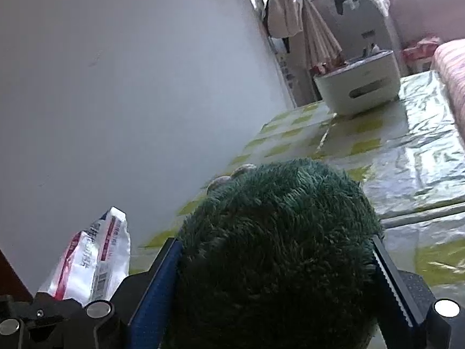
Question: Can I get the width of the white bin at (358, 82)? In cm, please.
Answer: 11.7

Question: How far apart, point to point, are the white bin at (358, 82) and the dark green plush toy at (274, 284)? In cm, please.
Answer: 72.0

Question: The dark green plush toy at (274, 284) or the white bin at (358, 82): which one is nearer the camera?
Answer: dark green plush toy

